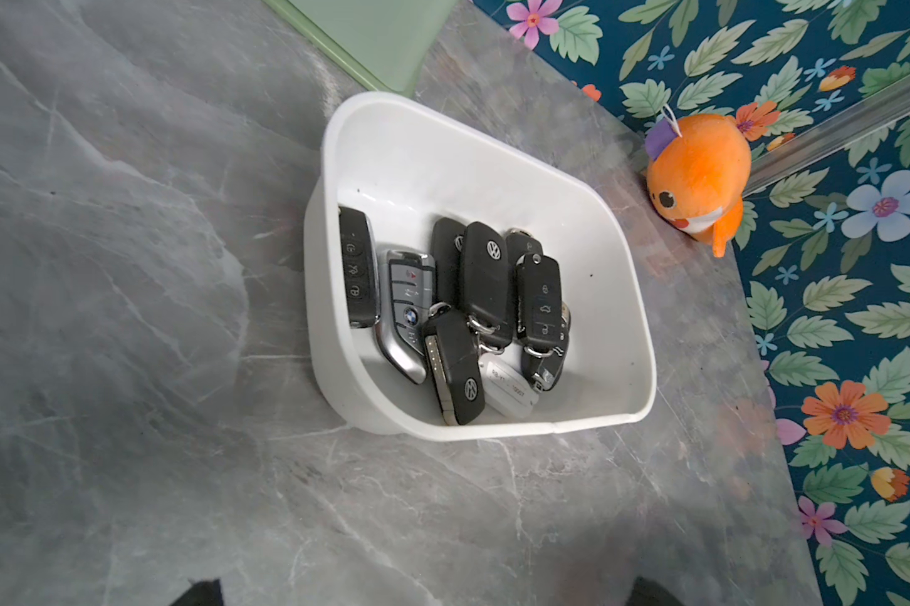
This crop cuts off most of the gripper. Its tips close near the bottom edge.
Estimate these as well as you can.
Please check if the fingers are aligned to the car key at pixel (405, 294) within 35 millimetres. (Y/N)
Y.
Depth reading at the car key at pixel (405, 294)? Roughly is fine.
Somewhere near 248 millimetres.
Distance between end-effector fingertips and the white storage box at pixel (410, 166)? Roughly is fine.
The gap is 224 millimetres.
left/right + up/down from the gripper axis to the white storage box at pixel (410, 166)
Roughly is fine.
You'd move 15 millimetres left and 73 millimetres up.
